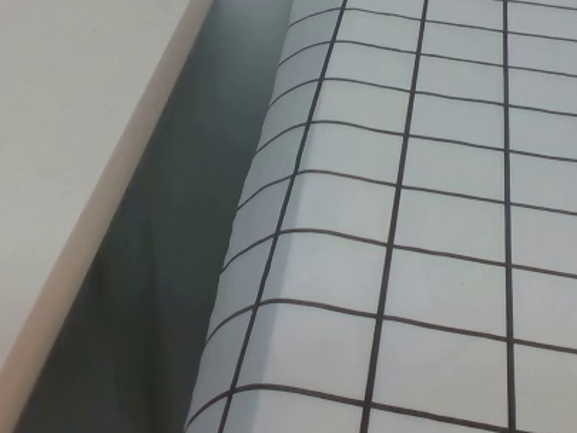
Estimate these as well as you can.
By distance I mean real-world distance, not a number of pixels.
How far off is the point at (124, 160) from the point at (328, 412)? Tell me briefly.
Around 17.7 cm, point to point.
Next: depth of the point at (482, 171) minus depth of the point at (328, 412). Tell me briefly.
By about 10.3 cm.
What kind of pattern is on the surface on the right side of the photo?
It has a grid of dark lines on a whitish background.
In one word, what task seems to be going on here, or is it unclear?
Unclear
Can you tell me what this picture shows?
It is a close view of a pale surface with dark crossing lines and a rounded edge, next to a dark strip and a plain pale panel on the left.
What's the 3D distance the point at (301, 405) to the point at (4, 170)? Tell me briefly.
I'd say 18.2 cm.
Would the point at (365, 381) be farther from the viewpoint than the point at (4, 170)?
No.
